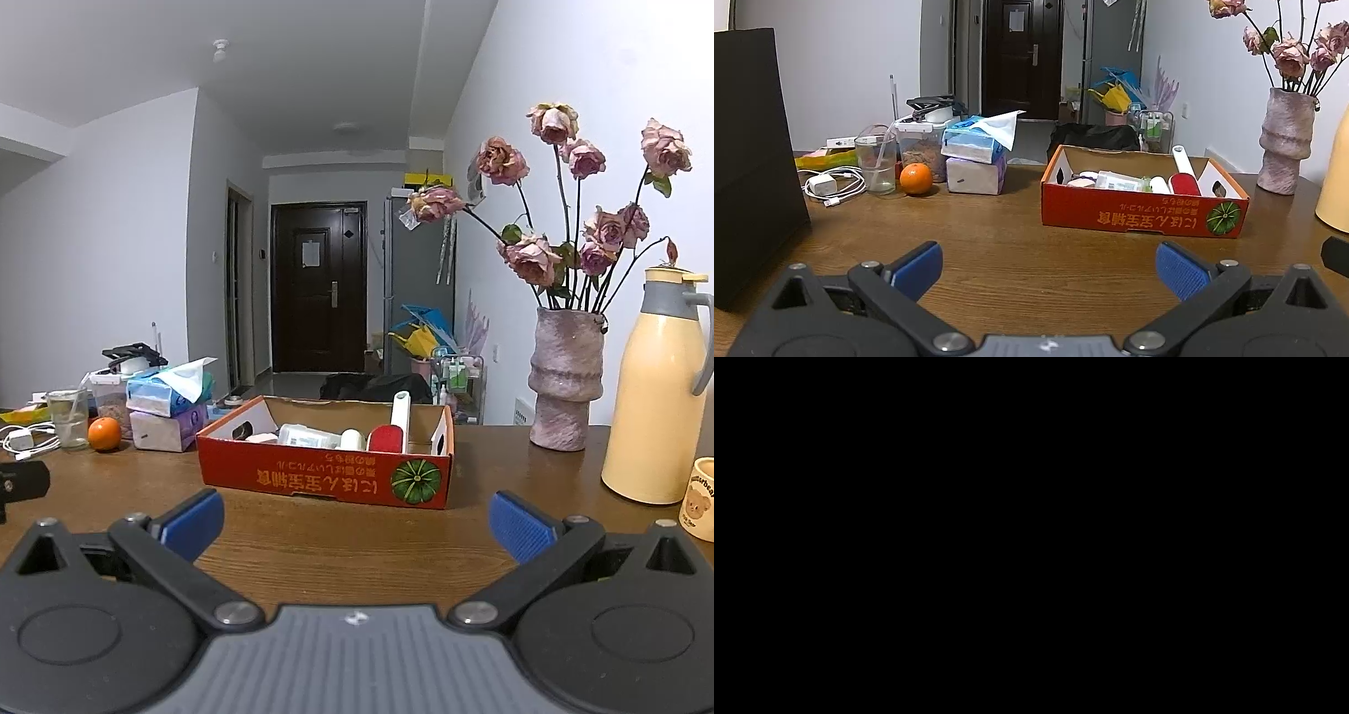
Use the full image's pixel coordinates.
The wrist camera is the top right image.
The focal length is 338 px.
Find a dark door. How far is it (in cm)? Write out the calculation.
Position in the image: (1023, 48)
Edges: (982, 47), (1062, 50)
Size in the image = √((1062 − 982)² + (50 − 47)²) = 80 px
Actual size ≈ 115.6 cm
Depth = focal length × actual size ÷ size in the image = 338 × 115.6 ÷ 80 = 488.4 cm
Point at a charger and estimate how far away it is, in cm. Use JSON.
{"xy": [823, 186], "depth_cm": 54.6}
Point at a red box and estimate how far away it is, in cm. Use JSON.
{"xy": [1142, 216], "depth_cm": 48.9}
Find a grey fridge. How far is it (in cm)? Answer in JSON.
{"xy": [1110, 41], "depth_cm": 302.7}
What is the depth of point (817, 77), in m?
2.588
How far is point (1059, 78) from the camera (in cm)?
482.2
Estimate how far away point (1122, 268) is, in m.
0.417
